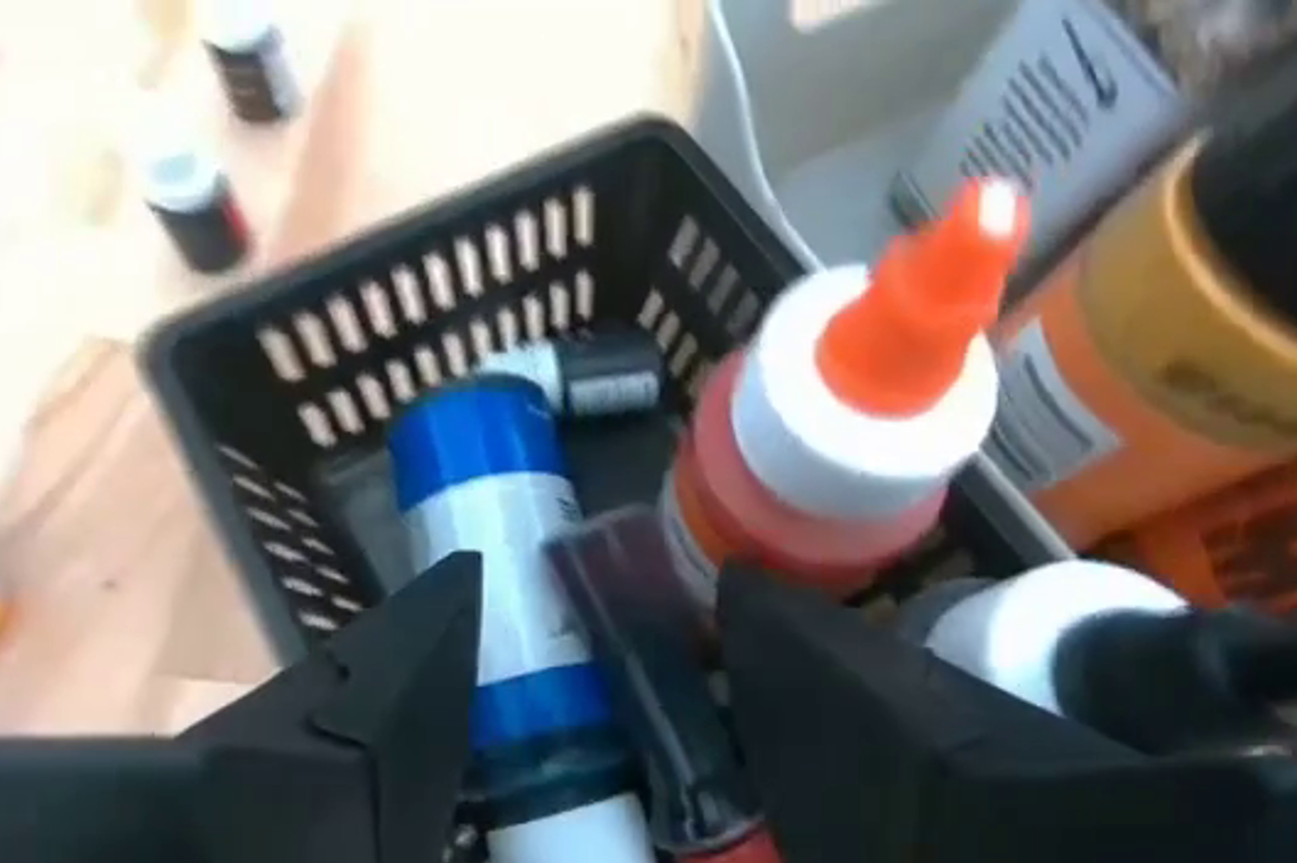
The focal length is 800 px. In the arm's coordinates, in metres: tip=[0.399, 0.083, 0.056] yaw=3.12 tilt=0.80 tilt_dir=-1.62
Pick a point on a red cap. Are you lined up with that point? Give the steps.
Red cap: at (898, 339)
Where the gripper would land if lowered straight down: (602, 617)
Offset right in the image ~ 0.024 m
Offset up in the image ~ 0.013 m
Image right, in the arm's axes = (cos(yaw), sin(yaw)) = (cos(3.12), sin(3.12)) = (-1.000, 0.022)
Image up, in the arm's axes = (-sin(yaw), cos(yaw)) = (-0.022, -1.000)
Move = offset right * image right + offset up * image up = 0.024 * (-1.000, 0.022) + 0.013 * (-0.022, -1.000) = (-0.024, -0.012) m
Target = tip + move = (0.399, 0.083) + (-0.024, -0.012) = (0.375, 0.071) m
Distance to move = sqrt((-0.024)**2 + (-0.012)**2) = 0.027 m
Lined up (within 0.02 m)? 0.027 >= 0.02, so no
